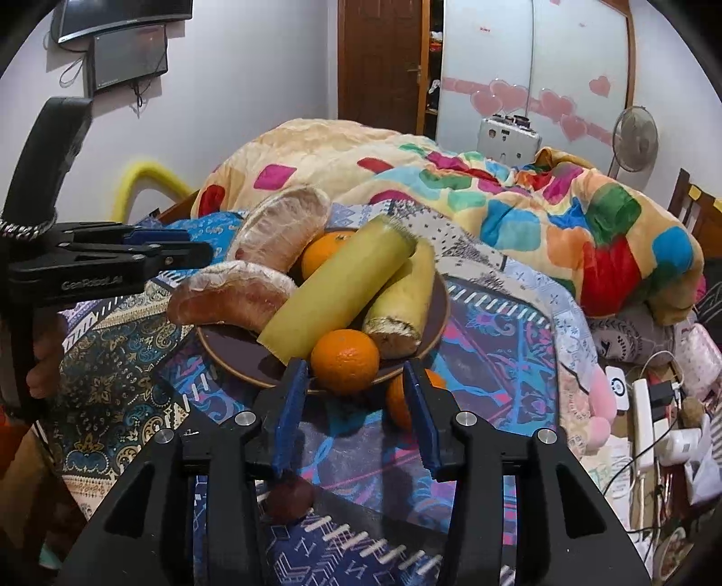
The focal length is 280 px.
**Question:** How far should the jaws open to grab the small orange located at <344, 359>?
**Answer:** 3.3 cm

